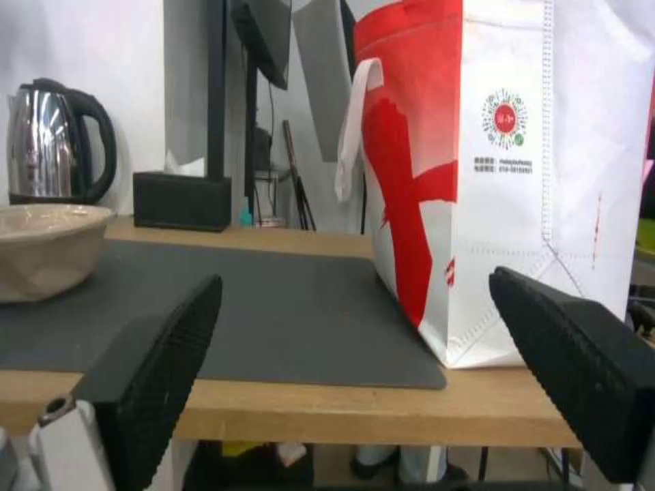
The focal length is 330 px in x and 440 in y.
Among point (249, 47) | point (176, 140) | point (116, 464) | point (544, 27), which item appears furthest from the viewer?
point (249, 47)

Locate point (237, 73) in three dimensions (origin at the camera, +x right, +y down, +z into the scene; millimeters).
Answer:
(-355, -499, 1240)

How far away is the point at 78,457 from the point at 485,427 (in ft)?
0.92

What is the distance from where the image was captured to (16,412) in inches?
9.16

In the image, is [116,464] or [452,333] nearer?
[116,464]

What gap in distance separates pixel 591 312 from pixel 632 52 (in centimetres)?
34.7

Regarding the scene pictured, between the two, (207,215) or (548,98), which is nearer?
(548,98)

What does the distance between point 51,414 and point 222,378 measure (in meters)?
0.23

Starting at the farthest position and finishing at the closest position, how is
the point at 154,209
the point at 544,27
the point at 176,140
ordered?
the point at 176,140 > the point at 154,209 > the point at 544,27

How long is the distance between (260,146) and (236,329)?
1875 mm

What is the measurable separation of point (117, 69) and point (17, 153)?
260mm

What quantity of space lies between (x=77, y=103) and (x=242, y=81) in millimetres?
676

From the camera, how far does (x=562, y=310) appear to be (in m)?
0.09

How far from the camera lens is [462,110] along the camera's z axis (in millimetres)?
312

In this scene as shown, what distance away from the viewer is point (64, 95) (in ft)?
2.39

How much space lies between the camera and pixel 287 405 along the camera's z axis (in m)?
0.26

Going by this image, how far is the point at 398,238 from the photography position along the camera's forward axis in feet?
1.22

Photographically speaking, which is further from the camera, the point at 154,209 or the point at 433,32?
the point at 154,209

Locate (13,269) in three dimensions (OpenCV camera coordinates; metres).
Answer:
(-0.320, 0.015, 0.327)

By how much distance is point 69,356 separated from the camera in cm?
28.8

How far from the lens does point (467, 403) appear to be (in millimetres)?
280

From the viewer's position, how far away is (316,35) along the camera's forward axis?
5.827 feet

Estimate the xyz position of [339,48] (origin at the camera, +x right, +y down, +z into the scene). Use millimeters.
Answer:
(44, -762, 1654)
